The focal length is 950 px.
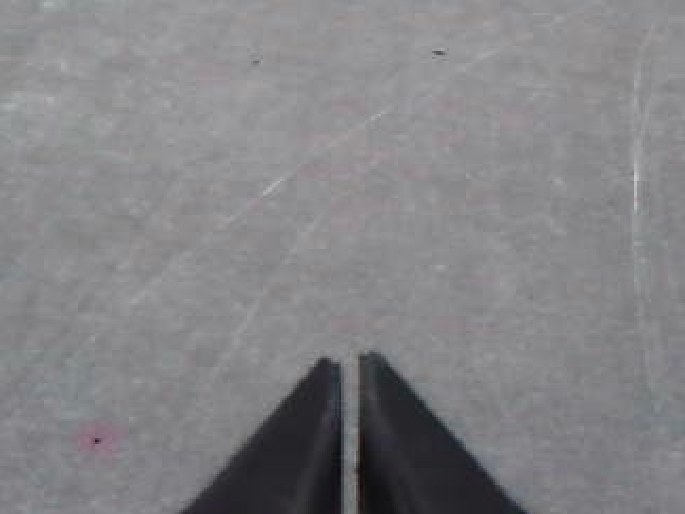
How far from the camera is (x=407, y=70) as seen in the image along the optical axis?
0.43 metres

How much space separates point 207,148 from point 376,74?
9.7cm

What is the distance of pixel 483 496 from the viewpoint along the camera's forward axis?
0.296 ft

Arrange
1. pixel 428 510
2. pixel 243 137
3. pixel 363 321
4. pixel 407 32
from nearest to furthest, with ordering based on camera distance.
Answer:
pixel 428 510 < pixel 363 321 < pixel 243 137 < pixel 407 32

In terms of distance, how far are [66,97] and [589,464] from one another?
248mm

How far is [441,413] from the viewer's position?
27.4cm

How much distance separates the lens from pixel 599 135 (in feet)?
1.30

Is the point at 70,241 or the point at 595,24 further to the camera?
the point at 595,24

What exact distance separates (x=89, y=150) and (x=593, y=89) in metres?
0.23

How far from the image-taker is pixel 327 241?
329 mm

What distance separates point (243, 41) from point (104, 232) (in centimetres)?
15.2

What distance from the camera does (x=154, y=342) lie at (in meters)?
0.29

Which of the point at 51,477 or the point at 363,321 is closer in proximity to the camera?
the point at 51,477

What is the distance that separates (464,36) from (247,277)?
0.21 metres

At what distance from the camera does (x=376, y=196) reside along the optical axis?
0.35 m

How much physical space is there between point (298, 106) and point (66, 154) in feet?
0.32

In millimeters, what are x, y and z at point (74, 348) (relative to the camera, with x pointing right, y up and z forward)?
(-78, -26, 282)

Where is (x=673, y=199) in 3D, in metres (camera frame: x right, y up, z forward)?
(0.127, 0.022, 0.365)

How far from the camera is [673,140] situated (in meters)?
0.40

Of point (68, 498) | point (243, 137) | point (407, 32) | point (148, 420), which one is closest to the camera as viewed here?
point (68, 498)

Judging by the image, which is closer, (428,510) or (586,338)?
(428,510)

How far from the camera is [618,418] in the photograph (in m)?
0.28

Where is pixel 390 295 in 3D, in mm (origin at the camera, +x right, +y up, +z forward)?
(16, -12, 310)
